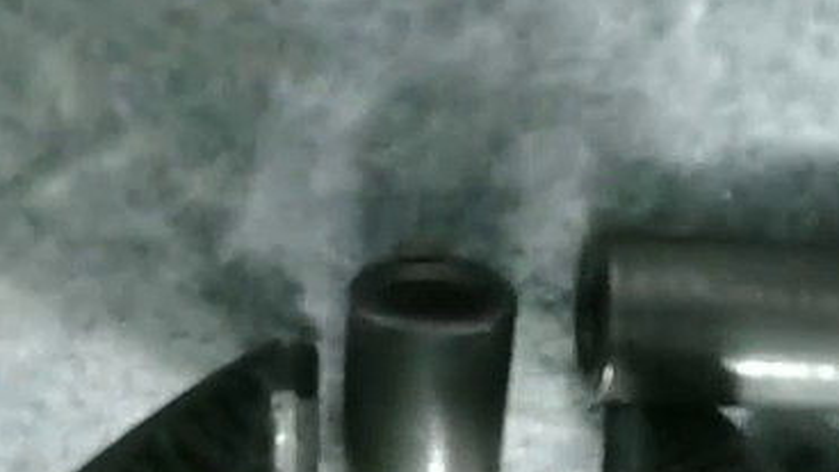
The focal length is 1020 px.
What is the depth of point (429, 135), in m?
0.115
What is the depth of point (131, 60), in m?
0.112
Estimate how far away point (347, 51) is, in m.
0.112
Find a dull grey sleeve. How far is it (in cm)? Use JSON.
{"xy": [425, 425], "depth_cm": 11.0}
